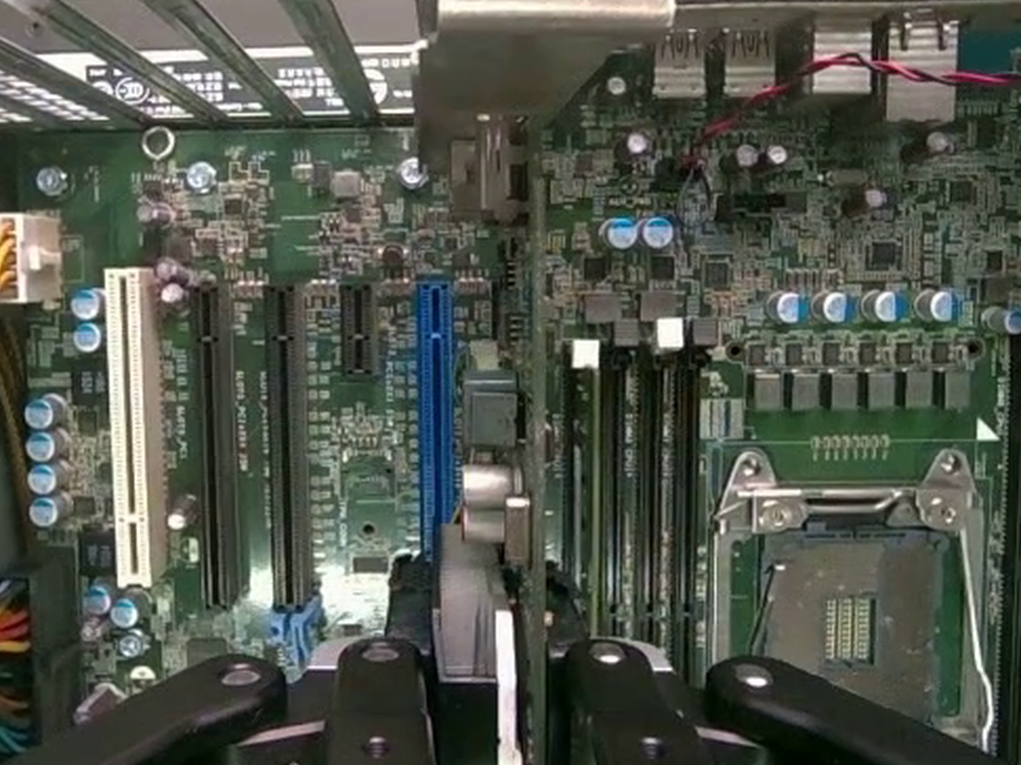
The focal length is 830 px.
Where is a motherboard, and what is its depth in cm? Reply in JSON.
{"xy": [765, 320], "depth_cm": 22.7}
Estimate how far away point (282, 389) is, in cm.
22.9
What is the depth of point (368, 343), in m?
0.222
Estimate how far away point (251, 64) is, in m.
0.165
